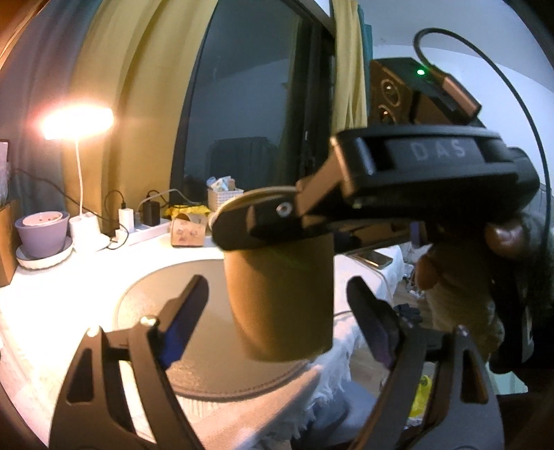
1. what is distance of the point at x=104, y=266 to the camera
Its depth is about 31.7 centimeters.
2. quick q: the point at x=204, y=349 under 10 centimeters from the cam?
nope
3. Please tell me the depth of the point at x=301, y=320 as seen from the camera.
Maybe 9.2 centimeters.
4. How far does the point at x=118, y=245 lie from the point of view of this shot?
Approximately 42.1 centimeters.
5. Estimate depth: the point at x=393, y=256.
It's 52.4 centimeters away.
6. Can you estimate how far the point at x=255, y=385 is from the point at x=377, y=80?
It's about 26.9 centimeters.
